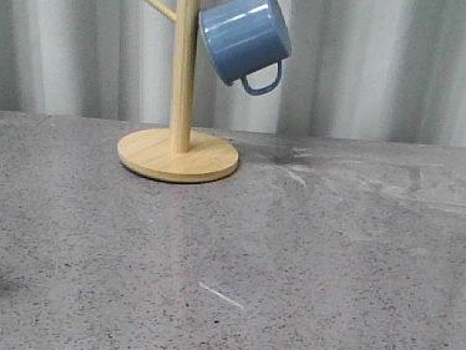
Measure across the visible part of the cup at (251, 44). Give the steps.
Real size ≈ 7.3 cm
Opposite edges: (212, 60), (286, 32)
Apparent size = √((286 - 212)² + (60 - 32)²) = 79 px
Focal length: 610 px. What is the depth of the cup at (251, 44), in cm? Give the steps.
Depth = focal length · real size / apparent size = 610 · 7.3 / 79 = 56.4 cm
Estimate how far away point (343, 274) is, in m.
0.45
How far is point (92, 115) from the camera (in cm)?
77.4
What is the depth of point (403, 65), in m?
0.73
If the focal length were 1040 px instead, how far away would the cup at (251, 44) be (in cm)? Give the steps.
Depth = focal length · real size / apparent size = 1040 · 7.3 / 79 = 96.1 cm
